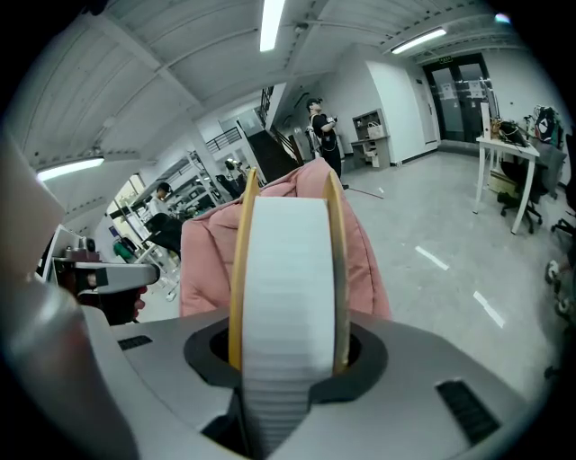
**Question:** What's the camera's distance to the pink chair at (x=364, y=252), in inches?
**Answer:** Around 10.2 in.

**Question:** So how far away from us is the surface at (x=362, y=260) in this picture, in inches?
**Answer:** Maybe 10.1 in.

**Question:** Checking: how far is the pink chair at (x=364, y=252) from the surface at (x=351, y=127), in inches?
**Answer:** ~157.7 in

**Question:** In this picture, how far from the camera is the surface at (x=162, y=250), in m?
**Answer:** That's 2.435 m.

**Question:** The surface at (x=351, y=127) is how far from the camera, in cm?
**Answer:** Maybe 272.9 cm.

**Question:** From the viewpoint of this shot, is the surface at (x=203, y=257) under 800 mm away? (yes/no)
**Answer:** Yes.

